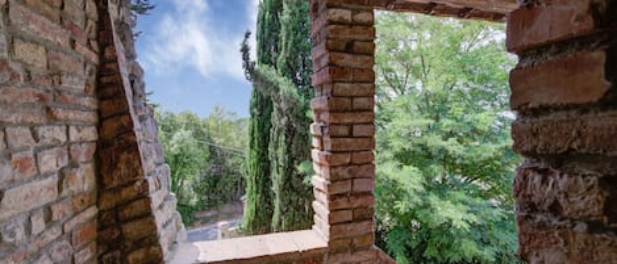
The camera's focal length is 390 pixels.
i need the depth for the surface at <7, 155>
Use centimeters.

The camera is 97.7 centimeters from the surface at <7, 155>.

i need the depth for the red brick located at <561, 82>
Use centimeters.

The camera is 83.1 centimeters from the red brick located at <561, 82>.

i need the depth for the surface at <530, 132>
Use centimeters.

The camera is 85.1 centimeters from the surface at <530, 132>.

